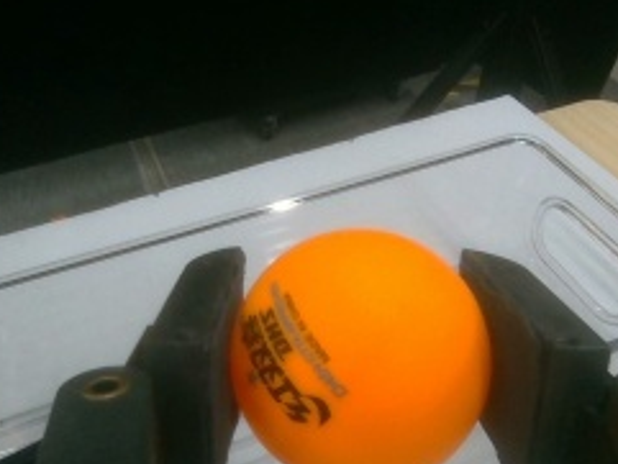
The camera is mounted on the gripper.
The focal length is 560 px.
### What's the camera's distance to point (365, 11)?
1163 mm

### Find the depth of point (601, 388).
70 mm

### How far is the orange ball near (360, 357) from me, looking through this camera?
73 mm

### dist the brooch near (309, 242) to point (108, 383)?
I can't see the brooch here.

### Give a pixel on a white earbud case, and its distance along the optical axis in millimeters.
I can't see the white earbud case here.

